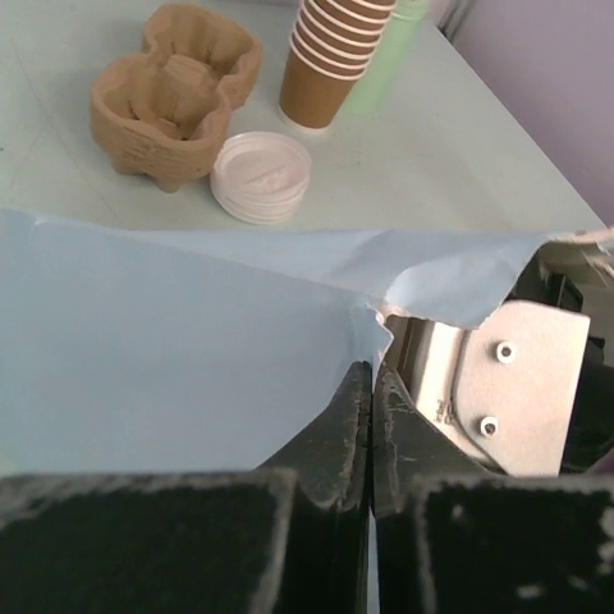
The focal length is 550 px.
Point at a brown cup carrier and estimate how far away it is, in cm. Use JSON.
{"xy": [166, 92], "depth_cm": 50.0}
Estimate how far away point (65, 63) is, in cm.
54.7
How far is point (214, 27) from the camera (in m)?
0.565
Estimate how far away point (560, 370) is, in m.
0.145
